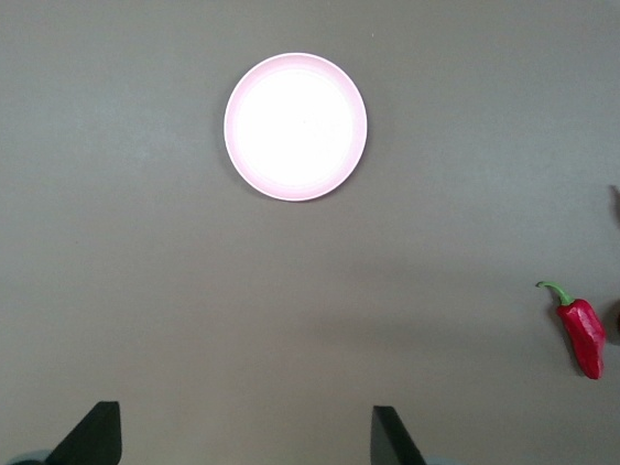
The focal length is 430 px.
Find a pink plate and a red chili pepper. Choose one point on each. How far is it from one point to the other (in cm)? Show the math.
Pink plate: pixel (295, 126), depth ~ 60.6 cm
Red chili pepper: pixel (582, 322), depth ~ 62.4 cm
Difference across the image ~ 50.9 cm
Depth difference = 62.4 - 60.6 = 1.8 cm
Straight-line distance = sqrt(difference across the image**2 + depth difference**2) = sqrt(50.9**2 + 1.8**2) = 50.9 cm
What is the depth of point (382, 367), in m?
0.67
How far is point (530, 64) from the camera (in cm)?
59.6
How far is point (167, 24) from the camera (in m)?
0.59
